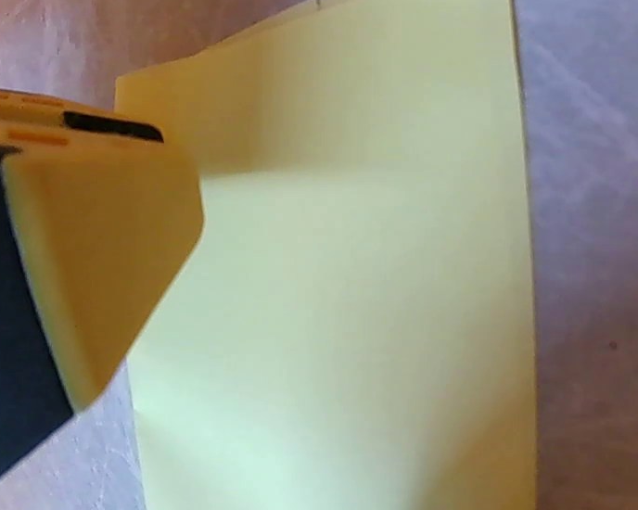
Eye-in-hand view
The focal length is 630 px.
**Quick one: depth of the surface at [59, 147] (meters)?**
around 0.075 m

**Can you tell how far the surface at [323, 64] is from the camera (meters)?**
around 0.102 m

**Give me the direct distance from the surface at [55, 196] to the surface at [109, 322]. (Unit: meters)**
around 0.020 m

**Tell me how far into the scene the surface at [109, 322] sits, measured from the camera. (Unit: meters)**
around 0.082 m

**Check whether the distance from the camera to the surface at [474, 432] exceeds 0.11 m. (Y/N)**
N

